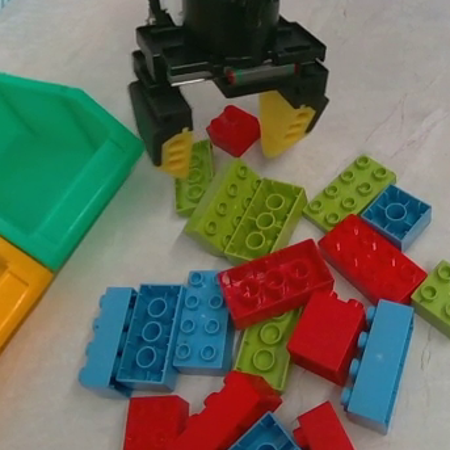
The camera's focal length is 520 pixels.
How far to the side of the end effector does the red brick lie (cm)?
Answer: Left: 0.7 cm.
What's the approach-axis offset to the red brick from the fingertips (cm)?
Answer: 32.0 cm.
